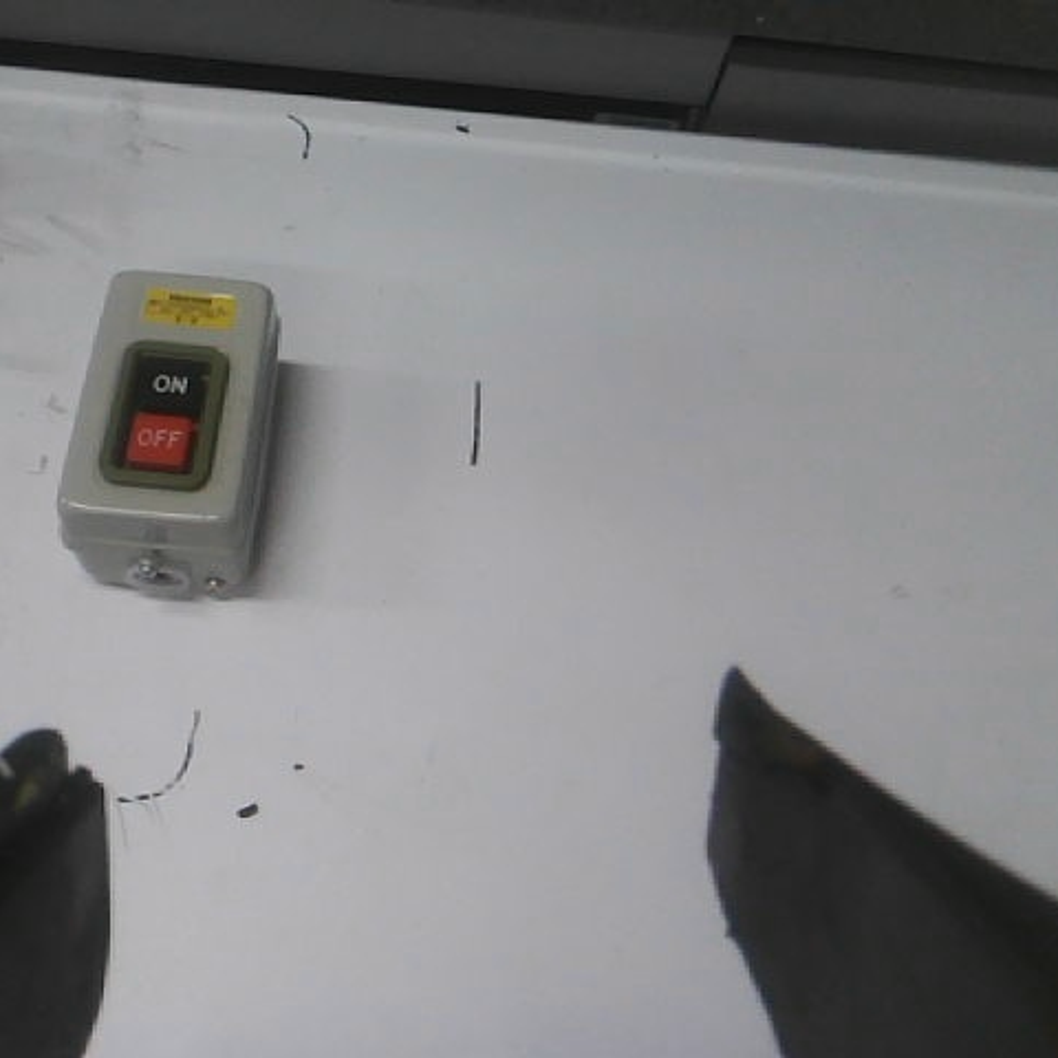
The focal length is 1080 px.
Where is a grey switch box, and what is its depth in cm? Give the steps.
Location: (168, 450)
Opposite edges: (146, 591), (191, 276)
Size in pixels = sqrt((191 - 146)**2 + (591 - 276)**2) = 318 px
Actual size ~ 10.5 cm
Depth = focal length * actual size / size in pixels = 1080 * 10.5 / 318 = 35.7 cm
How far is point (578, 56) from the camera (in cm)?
46.6
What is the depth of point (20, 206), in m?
0.444
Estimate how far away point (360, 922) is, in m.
0.315
